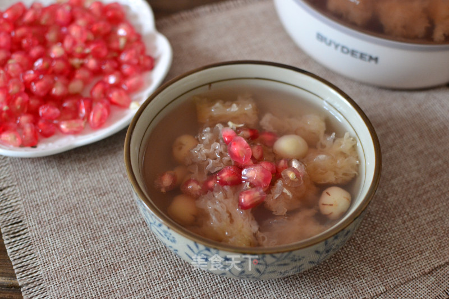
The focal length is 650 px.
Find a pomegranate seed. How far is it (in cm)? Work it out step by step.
Position in the image: (257, 175)
Edge pixels: (242, 171), (270, 179)
Span in the image = √((270 - 242)² + (179 - 171)²) = 29 px
Physical span ≈ 1.3 cm
Depth = focal length · physical span / span in the image = 650 · 1.3 / 29 = 29.1 cm
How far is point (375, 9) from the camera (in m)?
0.329
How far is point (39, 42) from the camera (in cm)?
37.3
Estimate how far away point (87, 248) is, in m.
0.299
